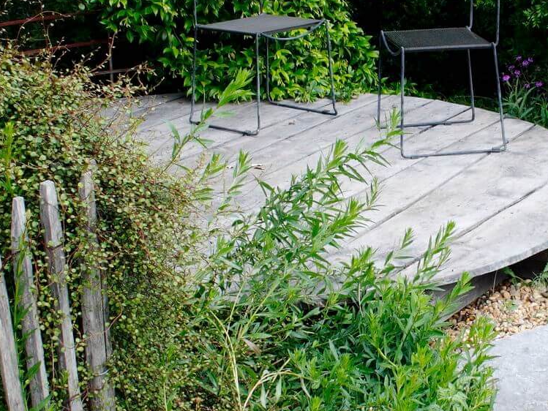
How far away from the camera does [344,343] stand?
10.7ft

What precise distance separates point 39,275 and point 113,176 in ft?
0.99

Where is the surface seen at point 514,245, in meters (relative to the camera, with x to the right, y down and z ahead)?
(0.91, 0.15, 4.00)

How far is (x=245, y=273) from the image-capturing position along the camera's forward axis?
3.26 meters

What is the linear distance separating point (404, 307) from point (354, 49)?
344 centimetres

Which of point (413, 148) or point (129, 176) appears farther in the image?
point (413, 148)

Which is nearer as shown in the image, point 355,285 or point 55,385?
point 55,385

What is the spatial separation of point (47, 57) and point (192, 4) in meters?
2.82

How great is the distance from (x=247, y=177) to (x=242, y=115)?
47.1 inches

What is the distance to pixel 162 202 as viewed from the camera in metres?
2.71

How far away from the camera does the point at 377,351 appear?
3211 mm

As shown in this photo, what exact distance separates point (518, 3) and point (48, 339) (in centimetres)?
421

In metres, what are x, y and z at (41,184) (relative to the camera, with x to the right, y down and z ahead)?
(-0.52, -0.05, 2.48)

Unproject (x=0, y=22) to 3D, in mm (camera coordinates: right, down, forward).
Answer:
(-1515, -1024, 6224)

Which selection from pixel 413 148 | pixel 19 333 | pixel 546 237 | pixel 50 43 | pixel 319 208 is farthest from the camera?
pixel 50 43

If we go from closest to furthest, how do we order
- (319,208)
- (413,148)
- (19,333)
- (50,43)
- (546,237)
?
1. (19,333)
2. (319,208)
3. (546,237)
4. (413,148)
5. (50,43)

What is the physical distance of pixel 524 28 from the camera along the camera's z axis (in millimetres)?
6156

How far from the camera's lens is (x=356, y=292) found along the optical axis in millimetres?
3377

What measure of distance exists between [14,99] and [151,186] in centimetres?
39

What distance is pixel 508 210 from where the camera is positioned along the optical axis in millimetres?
4311

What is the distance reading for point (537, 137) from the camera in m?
5.29

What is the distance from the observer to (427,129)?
545 cm

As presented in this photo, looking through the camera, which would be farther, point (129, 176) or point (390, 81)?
point (390, 81)
